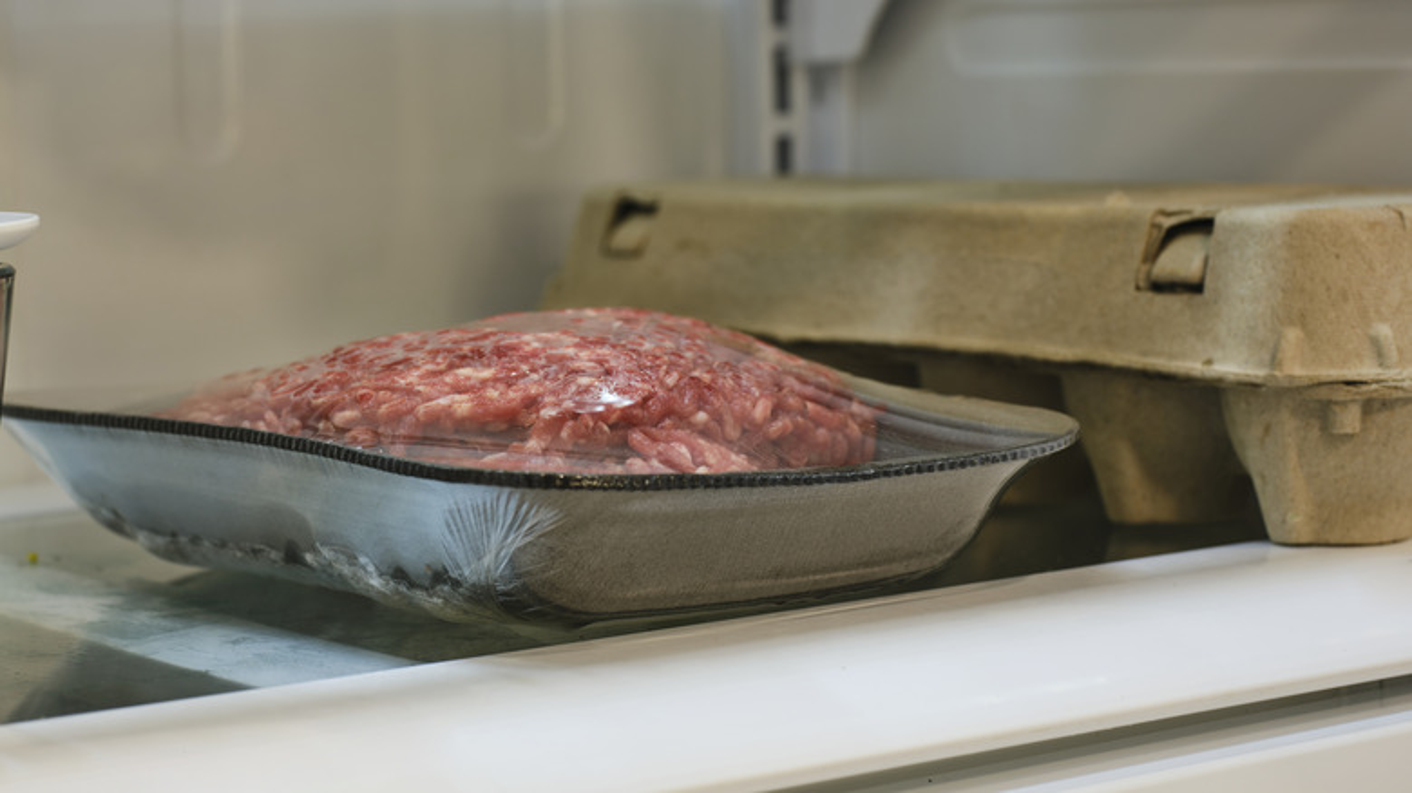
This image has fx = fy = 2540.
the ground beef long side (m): 0.155
